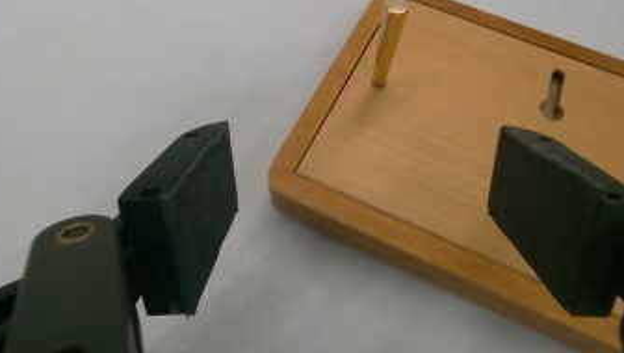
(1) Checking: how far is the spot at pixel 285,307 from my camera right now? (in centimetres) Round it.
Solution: About 14 centimetres.
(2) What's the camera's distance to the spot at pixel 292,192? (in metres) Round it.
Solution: About 0.14 metres.
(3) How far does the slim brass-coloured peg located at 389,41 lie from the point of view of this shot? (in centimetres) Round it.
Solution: About 14 centimetres.
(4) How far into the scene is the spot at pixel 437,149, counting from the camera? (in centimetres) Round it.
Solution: About 14 centimetres.
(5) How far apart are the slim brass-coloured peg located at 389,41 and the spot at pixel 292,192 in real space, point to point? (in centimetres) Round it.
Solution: About 6 centimetres.
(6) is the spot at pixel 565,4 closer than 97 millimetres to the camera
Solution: No.
